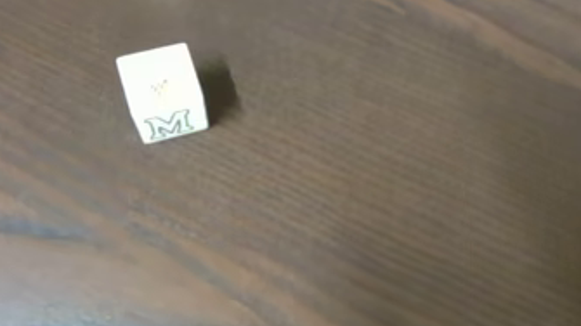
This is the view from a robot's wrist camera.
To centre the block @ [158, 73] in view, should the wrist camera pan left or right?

Left.

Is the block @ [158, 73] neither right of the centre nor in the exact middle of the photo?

Yes.

